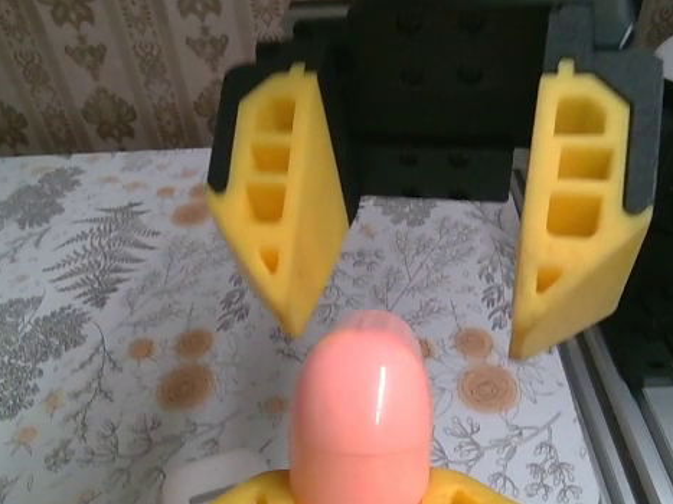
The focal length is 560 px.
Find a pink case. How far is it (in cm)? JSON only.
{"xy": [362, 421], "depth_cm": 7.4}
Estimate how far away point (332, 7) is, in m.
0.165
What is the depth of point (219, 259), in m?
0.487
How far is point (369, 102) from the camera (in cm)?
16.9
